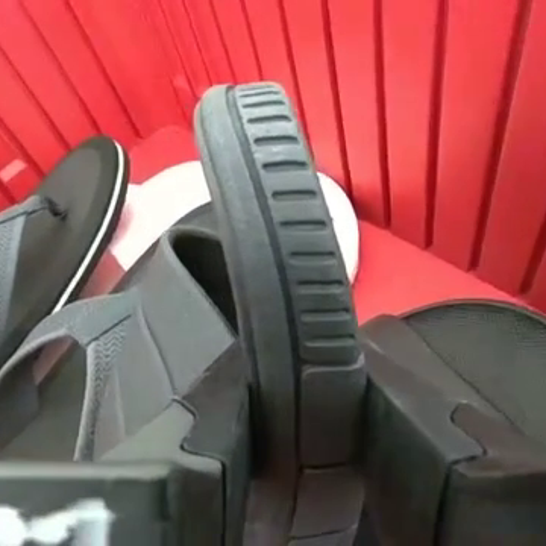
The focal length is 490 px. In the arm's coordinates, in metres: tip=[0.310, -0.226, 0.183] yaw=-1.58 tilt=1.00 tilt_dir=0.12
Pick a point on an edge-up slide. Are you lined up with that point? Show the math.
Edge-up slide: at (279, 273)
Going straight down, the gripper lands at: (298, 358)
Offset right in the image ≈ 0.001 m
Offset up in the image ≈ -0.005 m (measured parallel to the ground, though from here the point appears above the landing spot)
Image right, in the arm's axes = (cos(yaw), sin(yaw)) = (cos(-1.58), sin(-1.58)) = (-0.009, -1.000)
Image up, in the arm's axes = (-sin(yaw), cos(yaw)) = (1.000, -0.009)
Move = offset right × image right + offset up × image up = 0.001 × (-0.009, -1.000) + (-0.005) × (1.000, -0.009) = (-0.005, -0.001) m
Goal = tip + move = (0.310, -0.226) + (-0.005, -0.001) = (0.305, -0.227) m
Distance to move = √((-0.005)² + (-0.001)²) = 0.005 m
Lined up (within 0.02 m)? 0.005 < 0.02, so yes
